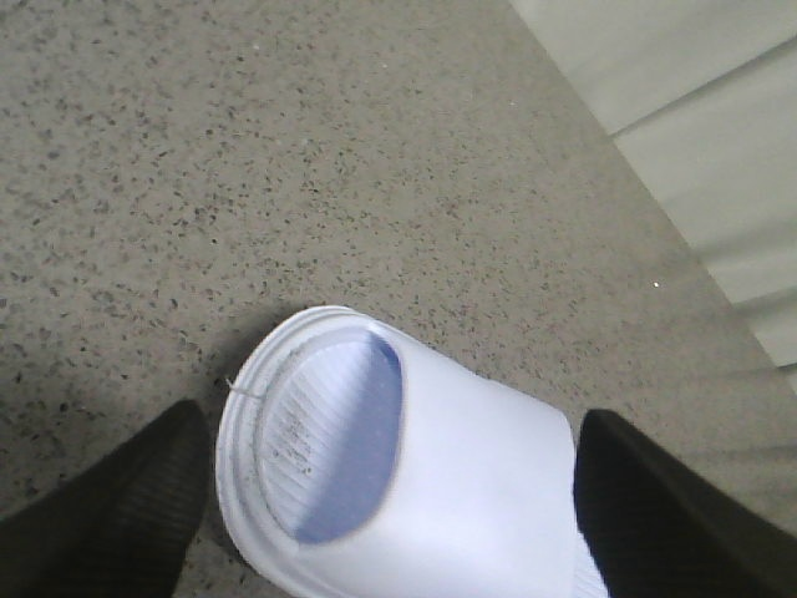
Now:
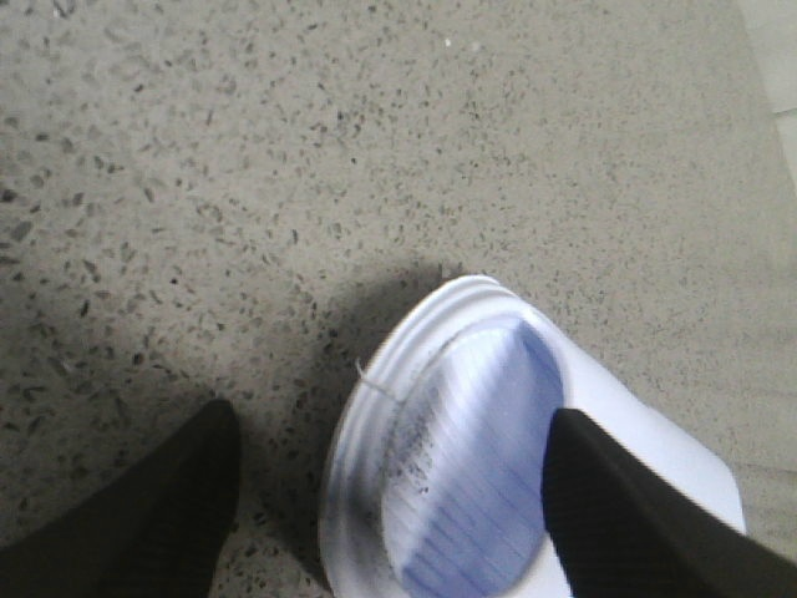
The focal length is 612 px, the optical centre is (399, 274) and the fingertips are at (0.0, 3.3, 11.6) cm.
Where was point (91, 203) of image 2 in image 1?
[13, 304]
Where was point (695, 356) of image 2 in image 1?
[573, 346]
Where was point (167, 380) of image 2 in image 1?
[88, 420]
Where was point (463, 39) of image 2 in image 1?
[292, 137]
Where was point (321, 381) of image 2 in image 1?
[214, 407]
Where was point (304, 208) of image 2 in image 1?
[178, 282]
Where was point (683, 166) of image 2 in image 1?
[522, 195]
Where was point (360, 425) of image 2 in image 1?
[233, 420]
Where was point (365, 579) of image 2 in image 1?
[257, 531]
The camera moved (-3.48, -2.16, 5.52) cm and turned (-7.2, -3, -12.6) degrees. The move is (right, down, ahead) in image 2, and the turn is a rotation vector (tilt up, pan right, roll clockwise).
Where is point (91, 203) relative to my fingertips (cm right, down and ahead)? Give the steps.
In image 1: (13, 304)
Lens distortion: small
Without the rotation = (13, 304) rotated by (7.2, 3, 12.6) degrees = (64, 148)
Shift in y = 148 − 203 = -55 px
Pixels from centre = 148 − 274 = -126 px
Depth = (focal length × move down − pixels from centre × move ahead) ÷ shift = (612 × (-2.16) − (-126) × 5.52) ÷ (-55) = (-1321.92 − (-695.52)) ÷ (-55) = -626.4 ÷ (-55) = 11.4 cm
Right of the camera = (x − centre x) × depth ÷ focal length = (91 − 399) × 11.4 ÷ 612 = -5.7 cm
Down from the camera = (y − centre y) × depth ÷ focal length = (203 − 274) × 11.4 ÷ 612 = -1.3 cm
From the fingertips = (right, down, depth) − fingertips = (-5.7, -1.3, 11.4) − (0.0, 3.3, 11.6) = (-5.7, -4.6, -0.2) cm
Would the fingertips close on that exact spot? no
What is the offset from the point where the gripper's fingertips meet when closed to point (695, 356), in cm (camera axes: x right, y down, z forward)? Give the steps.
In image 1: (573, 346)
Lens distortion: small
Without the rotation = (573, 346) rotated by (7.2, 3, 12.6) degrees = (594, 310)
Shift in x = 594 − 695 = -101 px
Pixels from centre = 594 − 399 = 195 px
Depth = (focal length × move right − pixels from centre × move ahead) ÷ shift = (612 × (-3.48) − 195 × 5.52) ÷ (-101) = (-2129.76 − 1076.4) ÷ (-101) = -3206.16 ÷ (-101) = 31.7 cm
Right of the camera ≈ 15.2 cm
Down from the camera ≈ 4.2 cm
From the fingertips = (right, down, depth) − fingertips = (15.2, 4.2, 31.7) − (0.0, 3.3, 11.6) = (15.2, 0.9, 20.1) cm
Would the fingertips close on that exact spot? no
